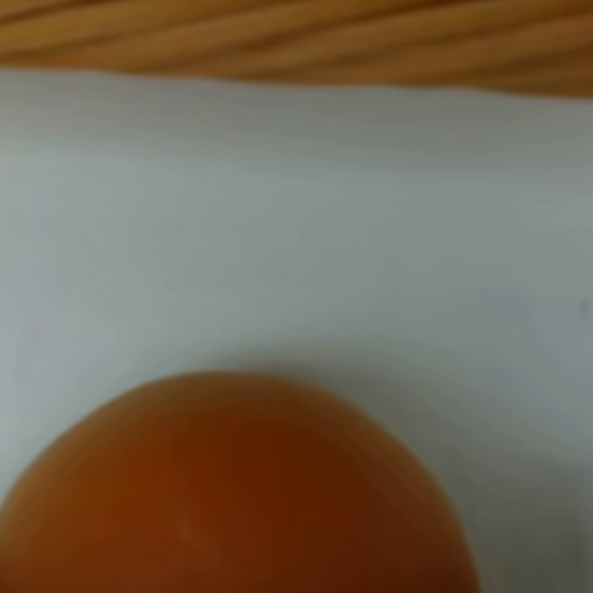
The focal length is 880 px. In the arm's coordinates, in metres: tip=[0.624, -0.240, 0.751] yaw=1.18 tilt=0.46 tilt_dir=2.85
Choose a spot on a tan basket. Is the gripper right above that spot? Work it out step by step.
Tan basket: pixel (579, 32)
Going straight down, the gripper lands at: (276, 549)
Gap right in the picture: about 0.029 m
Gap up in the picture: about 0.055 m
Picture right, in the arm's axes = (cos(yaw), sin(yaw)) = (cos(1.18), sin(1.18)) = (0.381, 0.925)
Picture up, in the arm's axes = (-sin(yaw), cos(yaw)) = (-0.925, 0.381)
Move = gap right * picture right + gap up * picture up = 0.029 * (0.381, 0.925) + 0.055 * (-0.925, 0.381) = (-0.040, 0.048) m
Goal = tip + move = (0.624, -0.240) + (-0.040, 0.048) = (0.584, -0.192) m
Distance to move = sqrt((-0.040)^2 + 0.048^2) = 0.062 m
Lined up (within 0.02 m)? 0.062 >= 0.02, so no
